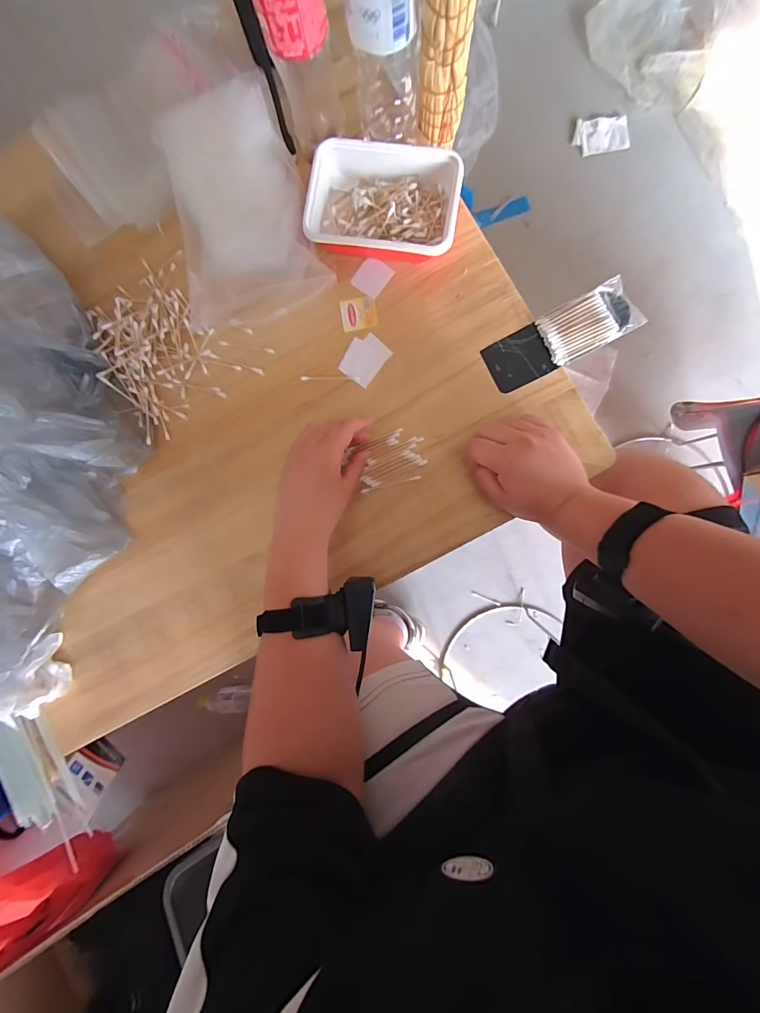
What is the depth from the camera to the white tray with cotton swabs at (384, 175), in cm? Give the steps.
Edges: (306, 200), (460, 200)
Actual span across the view ≈ 17.7 cm
Span in pixels = 460 − 306 = 154 px
Focal length ≈ 370 px
Distance from the camera = focal length × actual span ÷ span in pixels = 370 × 17.7 ÷ 154 = 42.5 cm
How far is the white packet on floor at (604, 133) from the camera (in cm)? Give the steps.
Edges: (571, 140), (630, 140)
Actual span across the view ≈ 14.1 cm
Span in pixels = 630 − 571 = 59 px
Distance from the camera = focal length × actual span ÷ span in pixels = 370 × 14.1 ÷ 59 = 88.4 cm
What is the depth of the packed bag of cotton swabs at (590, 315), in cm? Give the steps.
Edges: (545, 346), (629, 300)
Actual span across the view ≈ 10.7 cm
Span in pixels = √((629 − 545)² + (346 − 300)²) = 96 px
Distance from the camera = focal length × actual span ÷ span in pixels = 370 × 10.7 ÷ 96 = 41.2 cm
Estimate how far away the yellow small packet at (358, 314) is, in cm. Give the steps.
Edges: (340, 314), (377, 314)
Actual span across the view ≈ 4.5 cm
Span in pixels = 377 − 340 = 37 px
Distance from the camera = focal length × actual span ÷ span in pixels = 370 × 4.5 ÷ 37 = 45.0 cm
